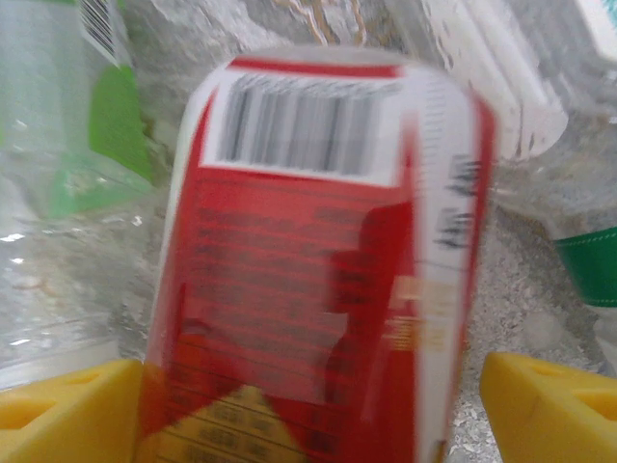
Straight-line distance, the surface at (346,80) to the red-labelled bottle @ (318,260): 33 millimeters.
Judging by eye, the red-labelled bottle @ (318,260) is 64 millimeters from the camera.
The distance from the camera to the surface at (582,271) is 94 millimeters.
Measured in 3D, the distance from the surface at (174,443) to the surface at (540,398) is 68 millimeters.
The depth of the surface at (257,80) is 69 millimeters.
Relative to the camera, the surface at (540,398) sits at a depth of 71 millimeters.
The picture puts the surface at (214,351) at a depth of 66 millimeters.
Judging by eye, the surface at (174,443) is 67 millimeters from the camera.
